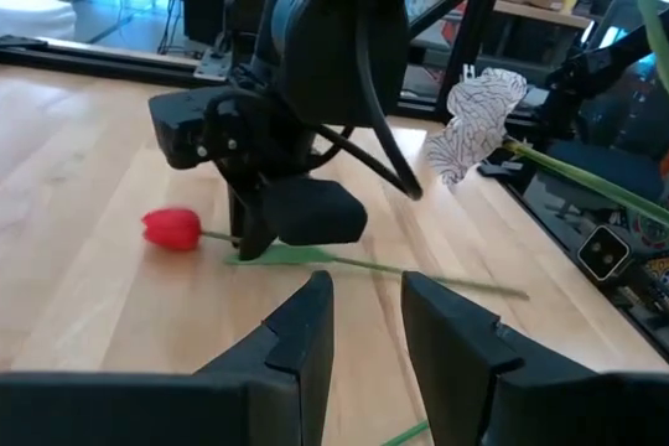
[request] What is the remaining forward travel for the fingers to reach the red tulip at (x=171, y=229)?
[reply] 20.3cm
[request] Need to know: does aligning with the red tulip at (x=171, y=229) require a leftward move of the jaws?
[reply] yep
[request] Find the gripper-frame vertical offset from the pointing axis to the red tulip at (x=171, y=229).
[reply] down by 5.5cm
